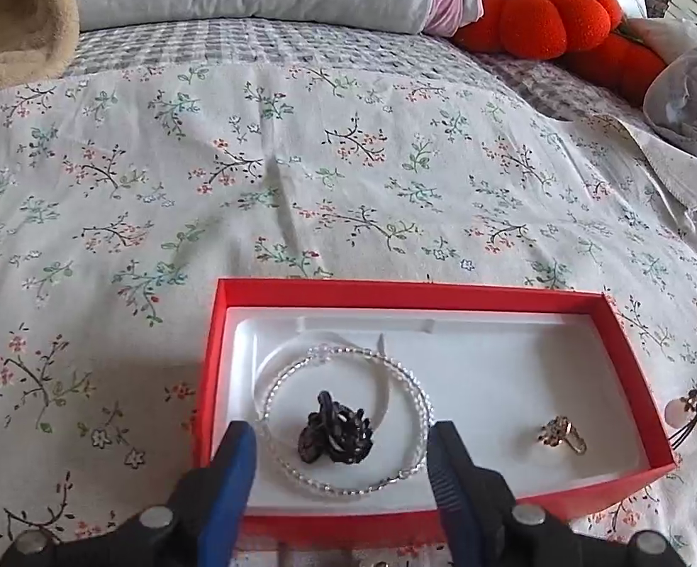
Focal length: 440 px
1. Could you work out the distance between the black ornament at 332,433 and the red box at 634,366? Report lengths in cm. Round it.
~13 cm.
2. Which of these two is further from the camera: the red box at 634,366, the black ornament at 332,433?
The red box.
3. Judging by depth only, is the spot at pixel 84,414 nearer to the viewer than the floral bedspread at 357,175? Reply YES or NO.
YES.
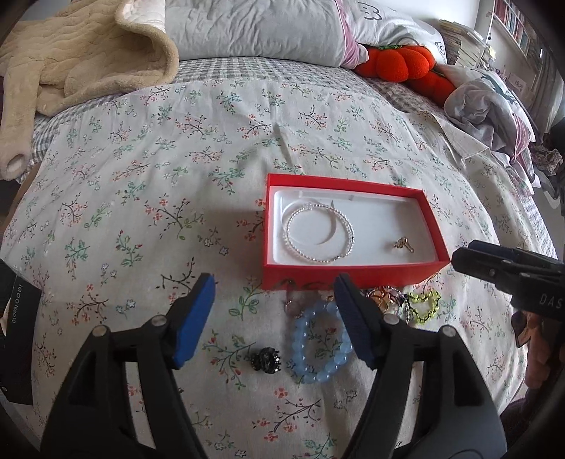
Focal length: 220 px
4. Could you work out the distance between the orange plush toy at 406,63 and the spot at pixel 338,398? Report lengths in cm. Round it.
~90 cm.
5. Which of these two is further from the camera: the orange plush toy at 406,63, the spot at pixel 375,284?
The orange plush toy at 406,63.
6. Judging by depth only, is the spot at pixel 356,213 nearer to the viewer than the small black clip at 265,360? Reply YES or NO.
NO.
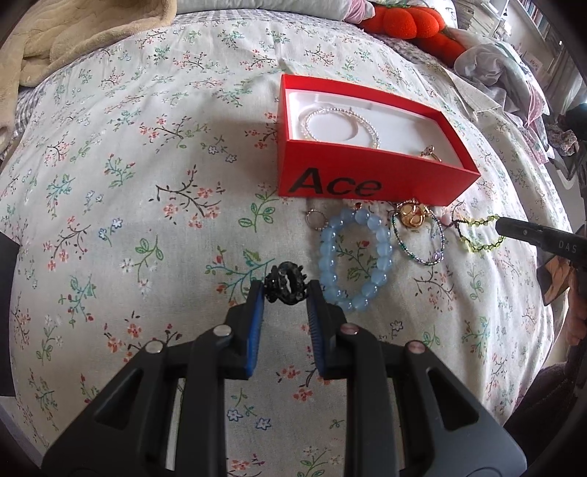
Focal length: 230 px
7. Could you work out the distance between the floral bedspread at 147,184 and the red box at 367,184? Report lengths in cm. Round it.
~17 cm.
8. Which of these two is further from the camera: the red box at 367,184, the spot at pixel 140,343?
The red box at 367,184.
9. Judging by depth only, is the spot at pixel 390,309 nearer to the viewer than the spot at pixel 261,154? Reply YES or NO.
YES.
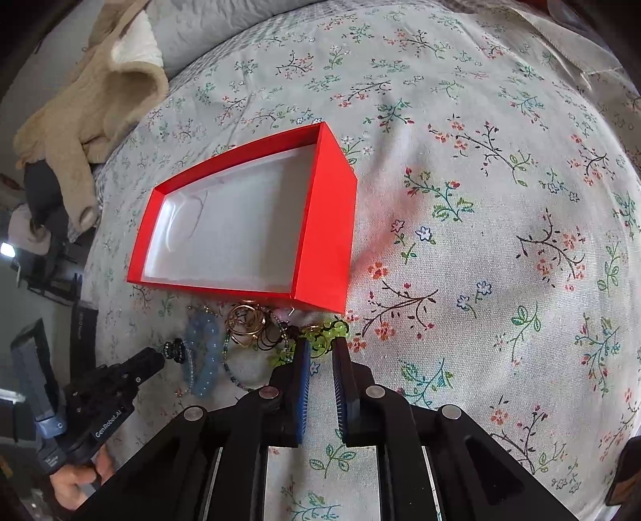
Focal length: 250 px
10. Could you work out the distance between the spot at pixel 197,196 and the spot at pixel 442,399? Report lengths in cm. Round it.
~22 cm.
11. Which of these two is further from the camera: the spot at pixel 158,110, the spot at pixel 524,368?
The spot at pixel 158,110.
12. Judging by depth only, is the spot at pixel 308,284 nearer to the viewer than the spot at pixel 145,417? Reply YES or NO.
YES.
